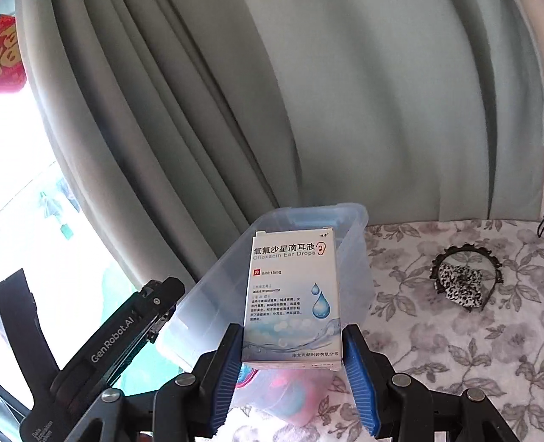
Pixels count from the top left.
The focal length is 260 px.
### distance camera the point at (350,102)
392 mm

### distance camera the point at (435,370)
243 mm

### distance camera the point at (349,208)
357 mm

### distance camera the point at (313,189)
572 mm

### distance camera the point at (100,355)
102 mm

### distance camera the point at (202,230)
490 mm

